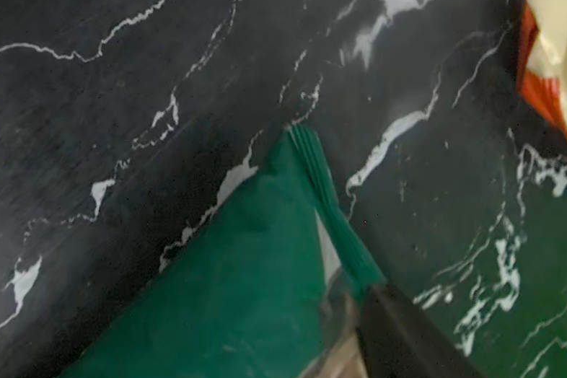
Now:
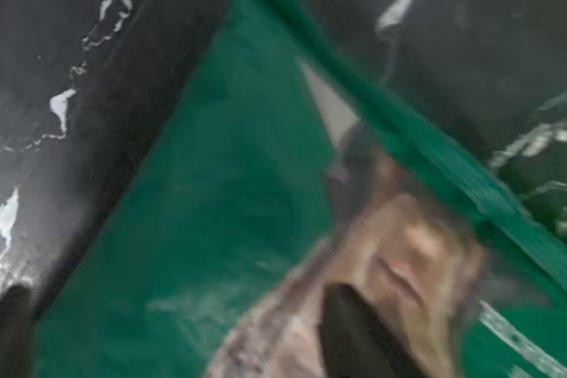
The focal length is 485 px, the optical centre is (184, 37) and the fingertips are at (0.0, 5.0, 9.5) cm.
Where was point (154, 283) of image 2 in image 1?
[183, 377]
